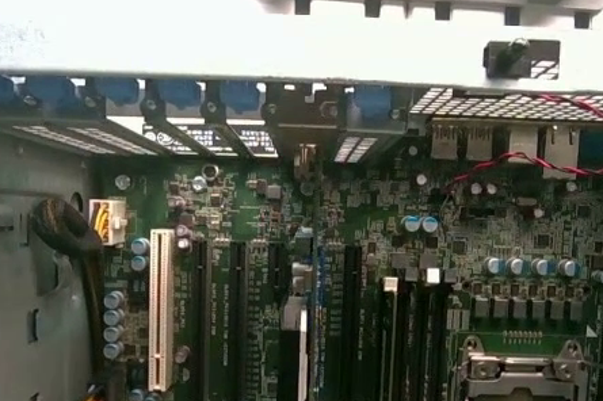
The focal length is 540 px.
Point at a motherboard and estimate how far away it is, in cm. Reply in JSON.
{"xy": [403, 294], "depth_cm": 28.3}
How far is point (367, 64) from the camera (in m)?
0.137
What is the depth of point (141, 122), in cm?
19.9
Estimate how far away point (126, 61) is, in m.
0.137
